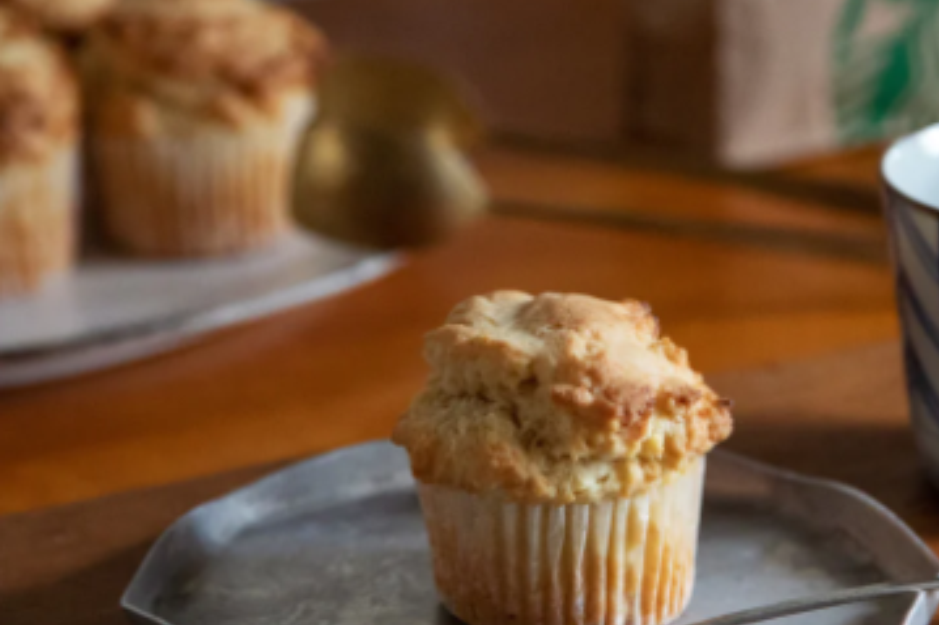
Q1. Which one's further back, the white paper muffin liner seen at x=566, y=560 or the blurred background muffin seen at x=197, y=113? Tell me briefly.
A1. The blurred background muffin is the farther one.

